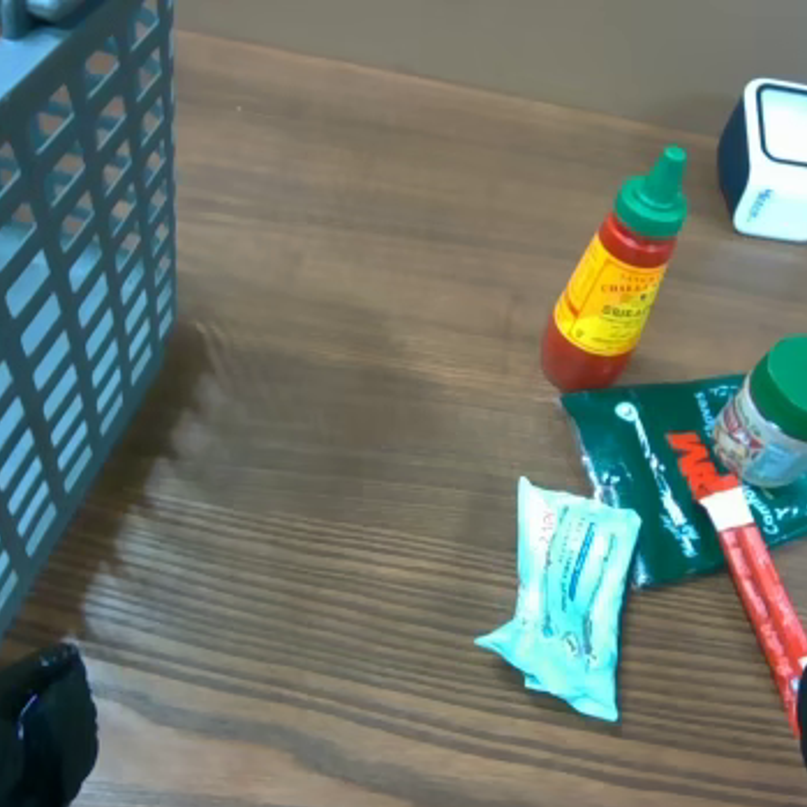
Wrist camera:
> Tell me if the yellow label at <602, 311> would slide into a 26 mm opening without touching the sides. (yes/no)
No.
